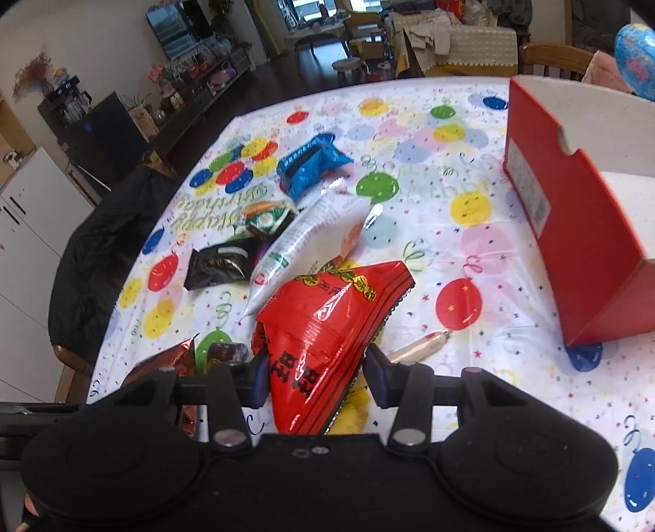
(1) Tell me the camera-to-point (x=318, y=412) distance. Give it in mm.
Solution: It's about 113 millimeters away.
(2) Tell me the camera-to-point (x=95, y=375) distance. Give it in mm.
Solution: It's about 268 millimeters away.
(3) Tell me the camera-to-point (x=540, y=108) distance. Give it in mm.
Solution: It's about 154 millimeters away.
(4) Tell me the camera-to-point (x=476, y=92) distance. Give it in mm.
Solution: It's about 377 millimeters away.
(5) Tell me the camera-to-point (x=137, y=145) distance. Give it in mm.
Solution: It's about 1817 millimeters away.
